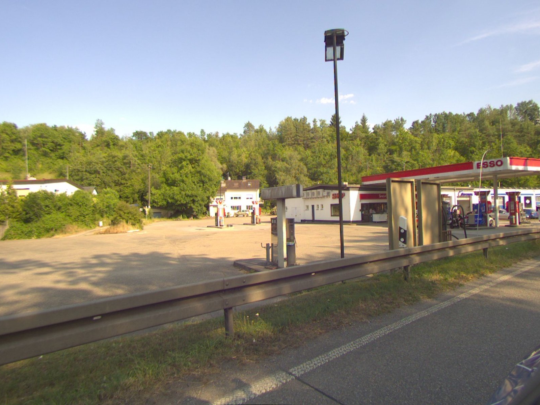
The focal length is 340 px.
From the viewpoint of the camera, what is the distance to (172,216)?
7044 centimetres

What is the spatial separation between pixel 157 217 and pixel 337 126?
214ft

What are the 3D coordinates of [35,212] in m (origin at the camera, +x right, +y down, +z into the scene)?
(-27.50, 1.12, 38.30)

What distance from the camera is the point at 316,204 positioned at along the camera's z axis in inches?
1722

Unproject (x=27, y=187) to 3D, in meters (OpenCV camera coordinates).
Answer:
(-35.60, -2.16, 47.94)

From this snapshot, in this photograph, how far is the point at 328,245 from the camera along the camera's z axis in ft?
56.0

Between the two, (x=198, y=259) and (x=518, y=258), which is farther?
(x=198, y=259)

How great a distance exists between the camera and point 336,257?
12.7 metres

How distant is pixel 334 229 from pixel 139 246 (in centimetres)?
1724

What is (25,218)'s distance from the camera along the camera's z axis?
40.3m

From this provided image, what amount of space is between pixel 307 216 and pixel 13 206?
118 feet

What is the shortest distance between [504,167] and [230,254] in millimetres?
23278

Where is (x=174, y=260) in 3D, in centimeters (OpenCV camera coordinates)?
(-373, 218, 1306)

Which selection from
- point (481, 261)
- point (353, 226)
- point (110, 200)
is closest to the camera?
point (481, 261)

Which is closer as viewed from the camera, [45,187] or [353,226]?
[353,226]

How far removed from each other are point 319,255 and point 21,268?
10895 mm

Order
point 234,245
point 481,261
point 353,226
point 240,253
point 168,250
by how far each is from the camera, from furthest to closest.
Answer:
point 353,226 → point 234,245 → point 168,250 → point 240,253 → point 481,261

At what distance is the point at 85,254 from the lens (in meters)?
15.1

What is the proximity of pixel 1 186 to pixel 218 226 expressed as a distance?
34.8 metres

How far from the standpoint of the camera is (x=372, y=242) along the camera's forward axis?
1835 cm

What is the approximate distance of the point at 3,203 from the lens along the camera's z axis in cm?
3818

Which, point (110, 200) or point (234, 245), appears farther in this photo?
point (110, 200)

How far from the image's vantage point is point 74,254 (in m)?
15.2
